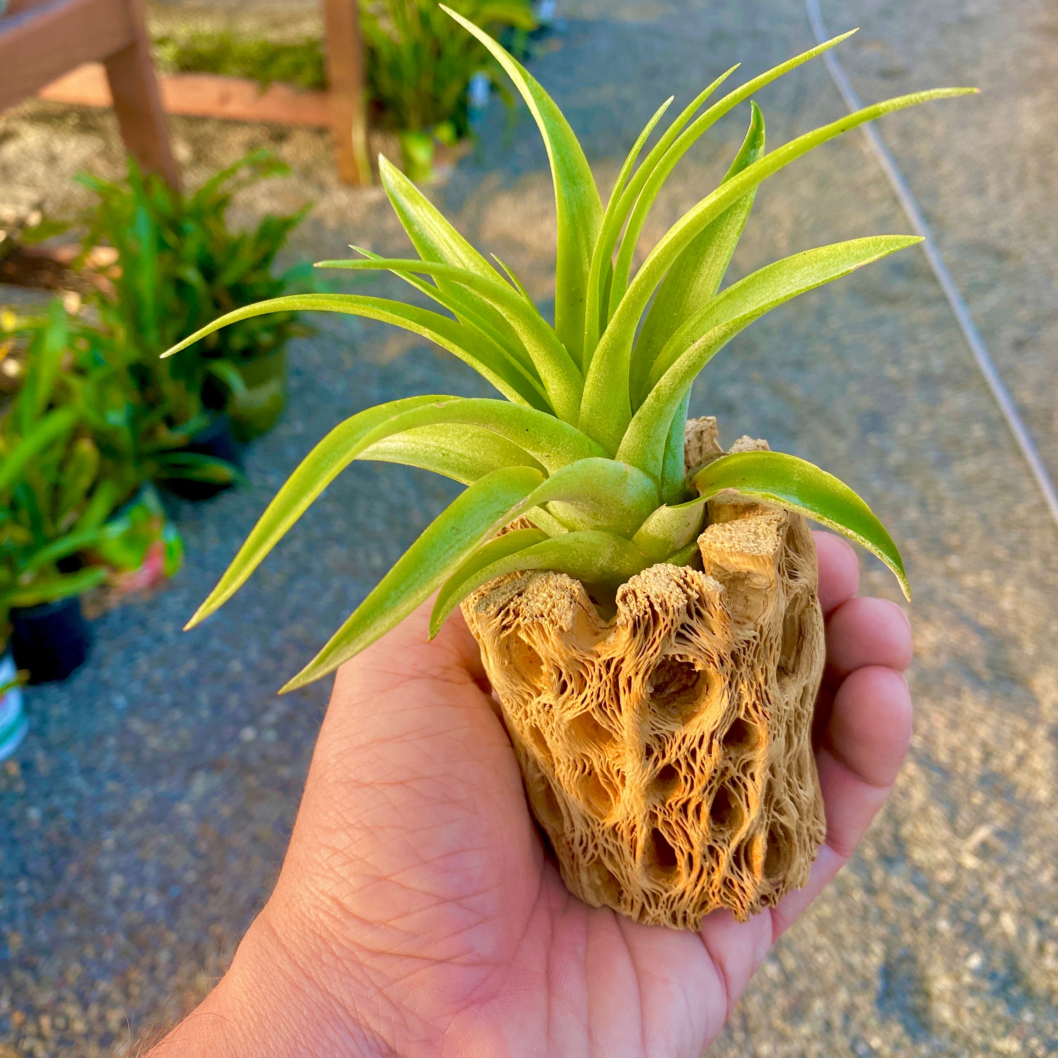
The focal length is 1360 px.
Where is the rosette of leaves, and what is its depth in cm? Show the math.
Position in the image: (578, 373)
Edges: (292, 685), (959, 88)
Size in the image = sqrt((959 - 292)^2 + (685 - 88)^2) = 895 px
True size: about 17.7 cm
Distance from the camera = focal length * true size / size in the image = 1360 * 17.7 / 895 = 26.9 cm
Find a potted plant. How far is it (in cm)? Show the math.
Position in the image: (615, 523)
Edges: (475, 28), (678, 923)
Size in the image = sqrt((678 - 475)^2 + (923 - 28)^2) = 918 px
True size: about 18.5 cm
Distance from the camera = focal length * true size / size in the image = 1360 * 18.5 / 918 = 27.4 cm
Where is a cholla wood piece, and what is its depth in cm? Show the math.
Position in the image: (670, 716)
Edges: (665, 924), (691, 424)
Size in the image = sqrt((691 - 665)^2 + (924 - 424)^2) = 501 px
True size: about 10.4 cm
Distance from the camera = focal length * true size / size in the image = 1360 * 10.4 / 501 = 28.2 cm
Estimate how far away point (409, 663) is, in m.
0.317
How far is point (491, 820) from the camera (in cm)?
30.2
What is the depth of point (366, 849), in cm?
29.5
